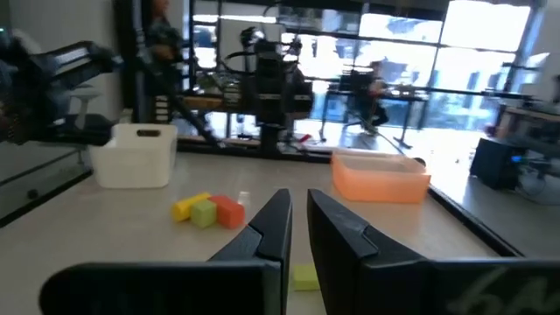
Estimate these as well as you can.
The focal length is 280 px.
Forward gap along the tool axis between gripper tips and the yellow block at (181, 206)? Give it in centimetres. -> 27.6 centimetres
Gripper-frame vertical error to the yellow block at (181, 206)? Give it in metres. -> 0.169 metres down
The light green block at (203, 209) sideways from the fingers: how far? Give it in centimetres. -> 12.2 centimetres left
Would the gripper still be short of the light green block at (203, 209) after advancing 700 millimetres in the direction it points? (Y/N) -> N
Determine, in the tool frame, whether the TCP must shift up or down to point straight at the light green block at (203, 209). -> down
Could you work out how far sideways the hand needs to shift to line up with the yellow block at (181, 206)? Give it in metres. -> 0.158 metres left
